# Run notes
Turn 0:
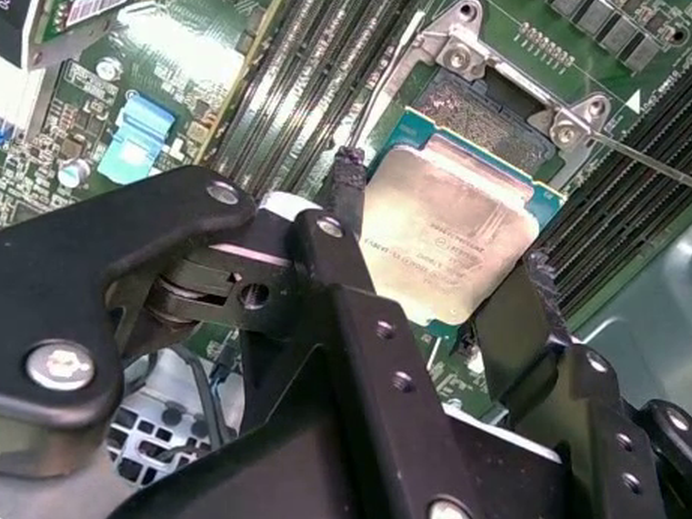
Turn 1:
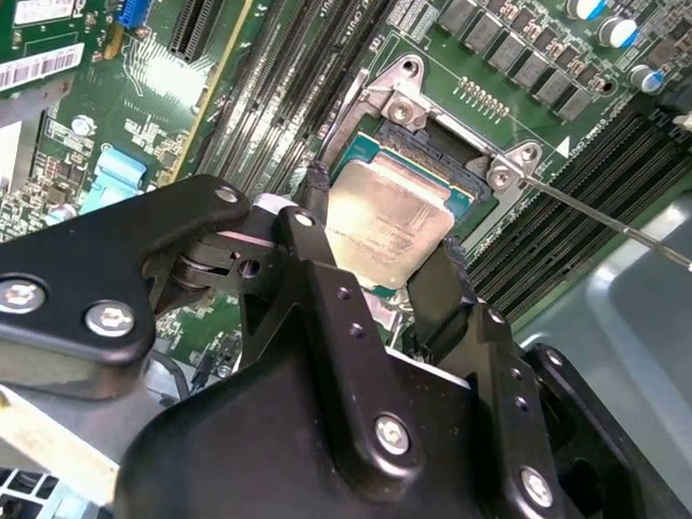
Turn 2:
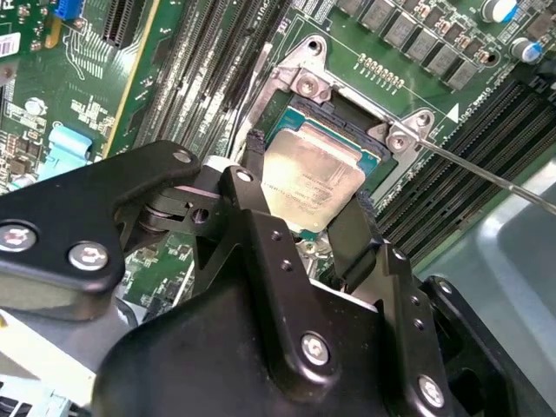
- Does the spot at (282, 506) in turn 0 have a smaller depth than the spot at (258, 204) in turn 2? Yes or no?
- Yes
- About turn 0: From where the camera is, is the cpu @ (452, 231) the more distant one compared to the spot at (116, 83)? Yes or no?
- No
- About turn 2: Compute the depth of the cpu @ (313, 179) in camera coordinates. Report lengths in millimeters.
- 144 mm
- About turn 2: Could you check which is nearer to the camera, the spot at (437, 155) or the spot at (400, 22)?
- The spot at (400, 22)
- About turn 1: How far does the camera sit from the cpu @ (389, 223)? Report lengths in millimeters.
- 144 mm
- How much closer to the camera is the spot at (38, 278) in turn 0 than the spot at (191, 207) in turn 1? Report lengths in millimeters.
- 22 mm
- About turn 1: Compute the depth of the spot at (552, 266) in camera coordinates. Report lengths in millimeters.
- 187 mm
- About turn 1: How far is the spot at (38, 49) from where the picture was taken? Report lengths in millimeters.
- 102 mm
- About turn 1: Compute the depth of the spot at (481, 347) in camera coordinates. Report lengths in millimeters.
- 103 mm
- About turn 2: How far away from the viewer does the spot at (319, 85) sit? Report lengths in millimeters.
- 136 mm
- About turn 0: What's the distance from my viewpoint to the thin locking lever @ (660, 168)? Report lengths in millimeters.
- 187 mm
